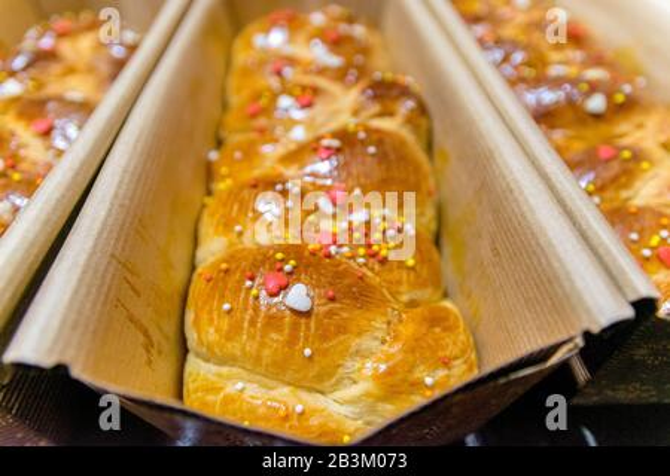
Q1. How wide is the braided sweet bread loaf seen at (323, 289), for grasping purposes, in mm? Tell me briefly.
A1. For the braided sweet bread loaf seen at (323, 289), the width is 99mm.

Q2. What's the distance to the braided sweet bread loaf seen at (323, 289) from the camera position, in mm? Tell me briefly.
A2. The z-distance from the camera to the braided sweet bread loaf seen at (323, 289) is 356mm.

